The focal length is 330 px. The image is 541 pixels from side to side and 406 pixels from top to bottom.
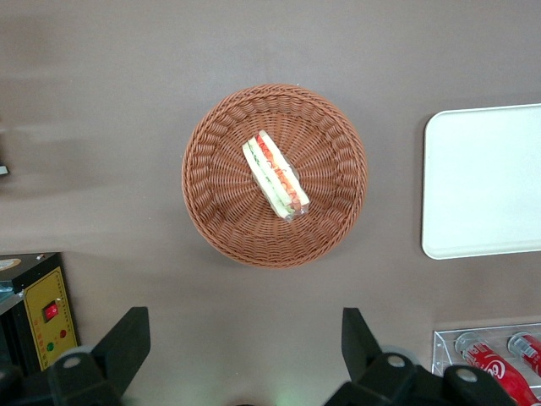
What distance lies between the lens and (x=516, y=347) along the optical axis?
633 mm

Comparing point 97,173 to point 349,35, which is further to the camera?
point 97,173

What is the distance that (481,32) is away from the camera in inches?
20.72

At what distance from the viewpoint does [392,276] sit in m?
0.619

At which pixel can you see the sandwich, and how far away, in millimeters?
[276, 175], 472 millimeters

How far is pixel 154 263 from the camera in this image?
60.1 centimetres

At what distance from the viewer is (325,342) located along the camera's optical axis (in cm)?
64.8

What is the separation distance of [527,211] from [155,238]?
67.9 centimetres

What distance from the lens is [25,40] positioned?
51.2 cm

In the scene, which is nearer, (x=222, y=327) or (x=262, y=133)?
(x=262, y=133)

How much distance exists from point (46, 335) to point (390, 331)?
2.025 ft

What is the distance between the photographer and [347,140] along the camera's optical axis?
509mm

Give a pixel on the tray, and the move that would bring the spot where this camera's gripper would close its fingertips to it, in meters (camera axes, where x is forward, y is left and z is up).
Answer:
(482,181), offset (0.417, -0.385, 0.099)

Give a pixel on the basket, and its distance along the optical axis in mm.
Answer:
(212, 204), 563 mm

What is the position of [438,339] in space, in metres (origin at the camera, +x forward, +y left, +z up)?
(0.649, -0.329, -0.263)

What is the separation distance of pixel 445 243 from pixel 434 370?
274 millimetres

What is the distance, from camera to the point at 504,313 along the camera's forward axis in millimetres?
643

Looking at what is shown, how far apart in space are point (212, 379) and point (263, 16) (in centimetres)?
67.3

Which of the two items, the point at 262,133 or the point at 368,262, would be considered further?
the point at 368,262

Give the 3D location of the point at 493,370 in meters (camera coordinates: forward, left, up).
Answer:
(0.553, -0.373, -0.275)
